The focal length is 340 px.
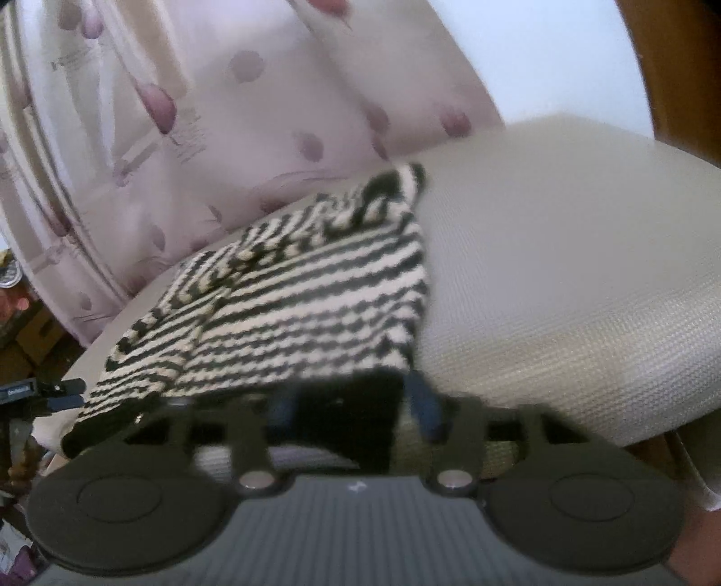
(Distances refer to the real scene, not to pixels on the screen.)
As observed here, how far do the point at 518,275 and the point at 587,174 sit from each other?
0.20m

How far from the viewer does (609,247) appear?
0.670ft

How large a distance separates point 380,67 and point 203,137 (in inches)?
15.48

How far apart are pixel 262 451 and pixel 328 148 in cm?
69.8

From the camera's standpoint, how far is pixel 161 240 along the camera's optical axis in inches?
32.04

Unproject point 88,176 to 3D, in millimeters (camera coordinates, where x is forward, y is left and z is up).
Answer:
(641, 754, 359)

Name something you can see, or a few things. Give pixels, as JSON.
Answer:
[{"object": "black clamp-like fitting", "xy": [41, 392]}]

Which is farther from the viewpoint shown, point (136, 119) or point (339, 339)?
point (136, 119)

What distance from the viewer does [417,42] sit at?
484 millimetres

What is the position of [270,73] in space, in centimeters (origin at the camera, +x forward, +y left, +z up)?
(54.5, 18.9, 47.7)

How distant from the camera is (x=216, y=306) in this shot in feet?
1.25

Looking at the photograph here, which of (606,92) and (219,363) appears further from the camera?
(606,92)

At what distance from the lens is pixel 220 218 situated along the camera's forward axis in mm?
751

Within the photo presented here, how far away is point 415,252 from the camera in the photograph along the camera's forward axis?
0.29 meters

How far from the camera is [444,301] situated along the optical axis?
0.24 metres

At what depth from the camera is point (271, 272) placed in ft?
1.28

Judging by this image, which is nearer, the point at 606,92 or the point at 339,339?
the point at 339,339

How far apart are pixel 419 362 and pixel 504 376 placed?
56 mm
